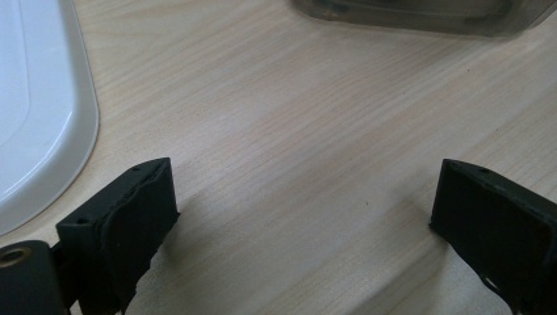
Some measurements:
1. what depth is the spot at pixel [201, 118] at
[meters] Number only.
0.120
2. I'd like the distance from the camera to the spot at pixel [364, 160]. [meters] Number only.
0.112
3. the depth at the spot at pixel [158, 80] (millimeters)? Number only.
129
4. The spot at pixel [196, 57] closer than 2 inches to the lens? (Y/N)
N
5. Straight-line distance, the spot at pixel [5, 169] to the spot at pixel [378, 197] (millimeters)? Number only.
130
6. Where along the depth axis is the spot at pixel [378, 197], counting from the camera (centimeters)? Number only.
10.5
